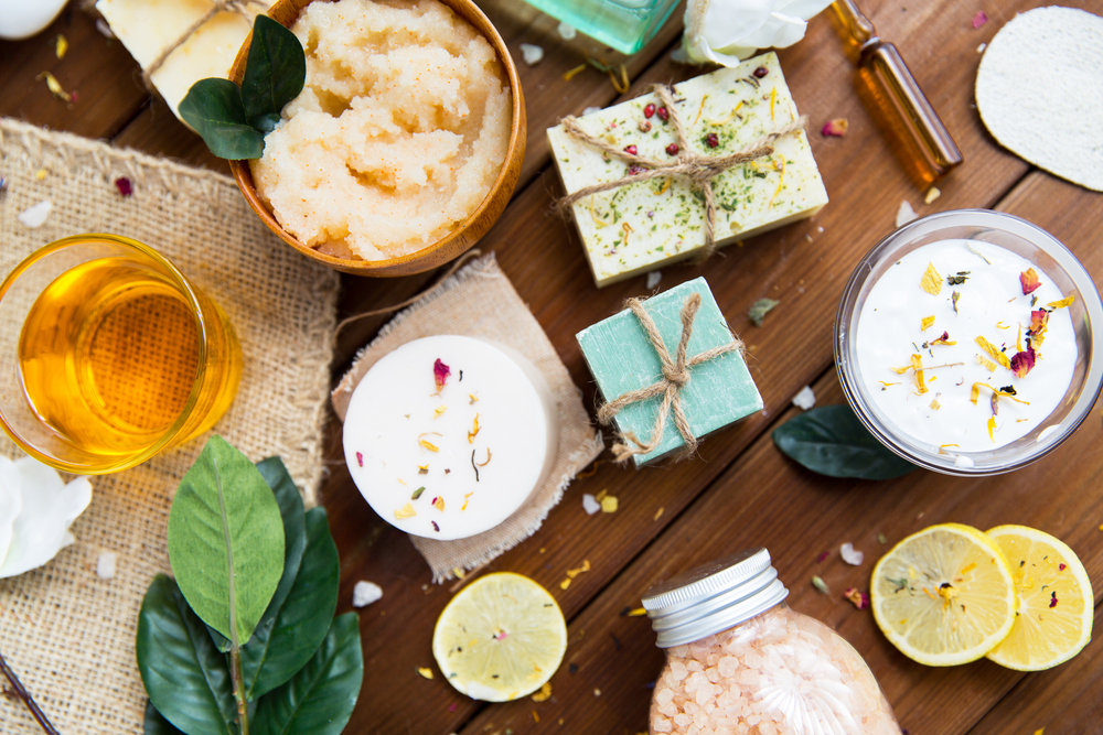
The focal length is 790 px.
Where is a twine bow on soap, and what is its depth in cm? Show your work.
Position in the image: (677, 163)
Endpoints: (556, 203), (803, 128)
Size in the image = sqrt((803 - 556)**2 + (203 - 128)**2) = 258 px
True size ~ 9.9 cm
Distance from the camera = focal length * true size / size in the image = 790 * 9.9 / 258 = 30.3 cm
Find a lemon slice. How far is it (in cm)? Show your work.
Position in the image: (1043, 601)
Endpoints: (1038, 531), (1049, 668)
Size in the image = sqrt((1049 - 1038)**2 + (668 - 531)**2) = 137 px
True size ~ 5.4 cm
Distance from the camera = focal length * true size / size in the image = 790 * 5.4 / 137 = 31.1 cm
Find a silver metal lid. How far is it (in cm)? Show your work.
Position in the image: (713, 597)
Endpoints: (651, 622), (777, 572)
Size in the image = sqrt((777 - 651)**2 + (622 - 572)**2) = 136 px
True size ~ 4.9 cm
Distance from the camera = focal length * true size / size in the image = 790 * 4.9 / 136 = 28.5 cm
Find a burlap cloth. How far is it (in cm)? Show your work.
Position in the image: (522, 333)
Endpoints: (460, 271), (520, 542)
Size in the image = sqrt((520 - 460)**2 + (542 - 271)**2) = 278 px
True size ~ 11.7 cm
Distance from the camera = focal length * true size / size in the image = 790 * 11.7 / 278 = 33.2 cm
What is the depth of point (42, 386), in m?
0.309
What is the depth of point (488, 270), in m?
0.335
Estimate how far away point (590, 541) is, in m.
0.336
